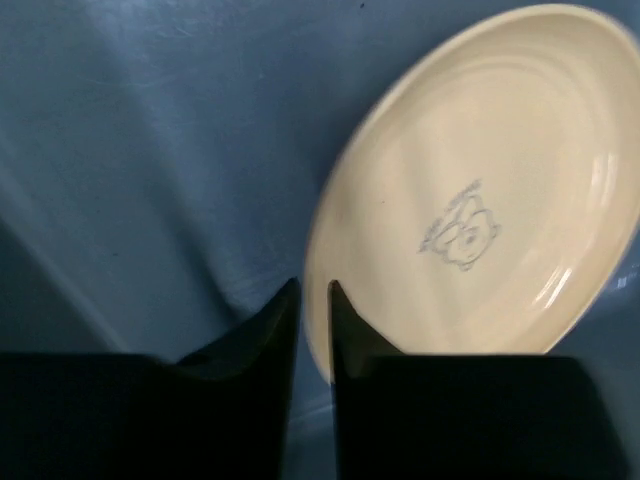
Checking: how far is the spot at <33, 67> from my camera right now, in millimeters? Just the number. 140
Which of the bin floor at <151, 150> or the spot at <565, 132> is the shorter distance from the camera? bin floor at <151, 150>
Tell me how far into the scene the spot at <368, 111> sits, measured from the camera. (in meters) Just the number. 0.176
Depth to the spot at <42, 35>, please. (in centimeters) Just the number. 13.6
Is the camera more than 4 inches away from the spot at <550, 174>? Yes
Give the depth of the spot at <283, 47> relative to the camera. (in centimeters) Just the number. 15.7
